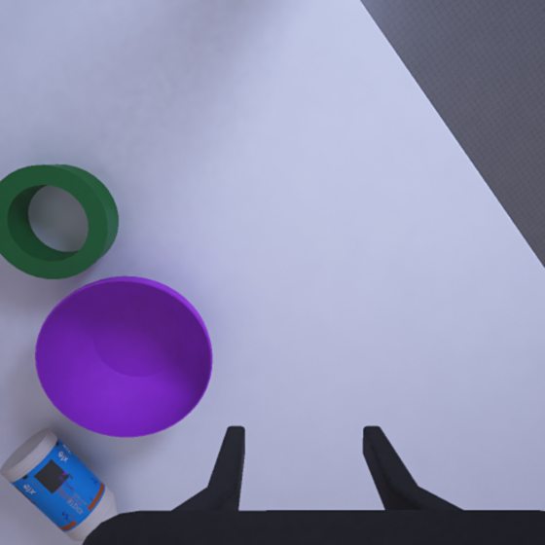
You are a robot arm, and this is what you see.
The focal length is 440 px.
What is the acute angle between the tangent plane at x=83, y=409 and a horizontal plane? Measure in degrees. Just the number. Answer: 76
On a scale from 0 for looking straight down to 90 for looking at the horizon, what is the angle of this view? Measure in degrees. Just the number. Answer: 16
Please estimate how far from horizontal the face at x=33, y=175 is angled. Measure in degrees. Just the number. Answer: 0
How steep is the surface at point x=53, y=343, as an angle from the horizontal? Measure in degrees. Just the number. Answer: 68
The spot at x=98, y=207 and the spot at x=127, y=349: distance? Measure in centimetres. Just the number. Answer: 17.5
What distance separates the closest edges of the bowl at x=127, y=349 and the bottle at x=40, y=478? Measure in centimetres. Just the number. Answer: 6.6
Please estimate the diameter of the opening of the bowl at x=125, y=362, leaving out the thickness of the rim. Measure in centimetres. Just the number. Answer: 17.3
